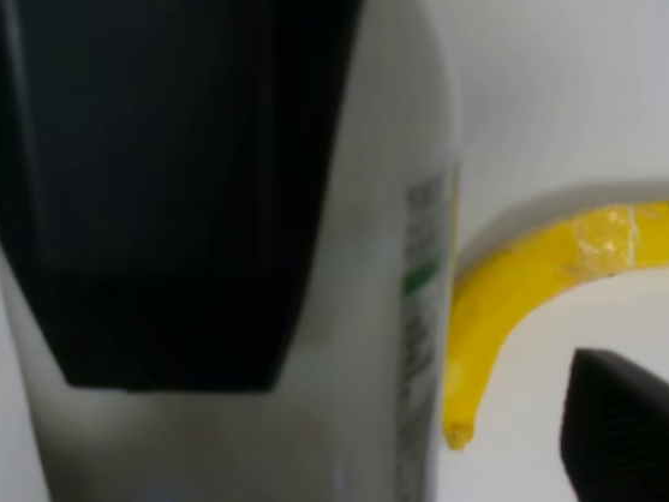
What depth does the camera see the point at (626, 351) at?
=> 33.8 cm
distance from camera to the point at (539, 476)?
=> 32.6 cm
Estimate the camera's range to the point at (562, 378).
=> 33.2 cm
